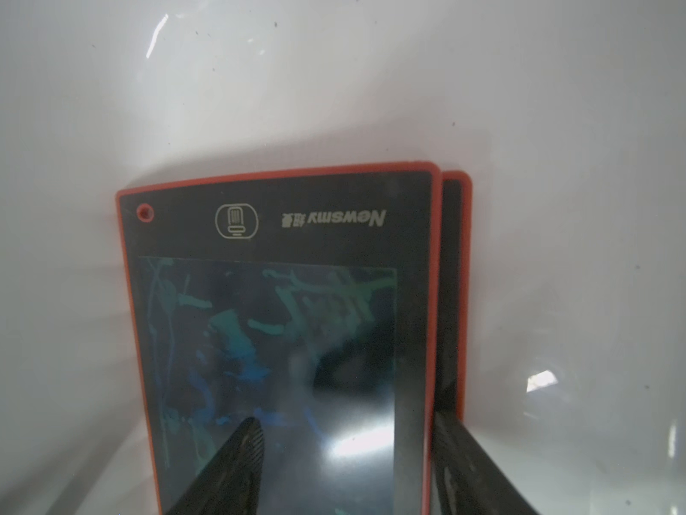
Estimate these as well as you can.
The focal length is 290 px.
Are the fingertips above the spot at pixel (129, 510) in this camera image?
Yes.

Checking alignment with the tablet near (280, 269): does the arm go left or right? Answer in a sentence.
To reach the tablet near (280, 269), the hand has to go left.

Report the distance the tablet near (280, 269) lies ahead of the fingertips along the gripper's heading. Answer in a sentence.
The tablet near (280, 269) lies ahead of the gripper tips, along the gripper axis, by 2.9 cm.

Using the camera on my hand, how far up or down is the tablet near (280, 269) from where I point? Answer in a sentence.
To line the gripper up with the tablet near (280, 269) in its own frame, it must move 4.0 cm up.

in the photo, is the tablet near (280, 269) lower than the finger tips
No.

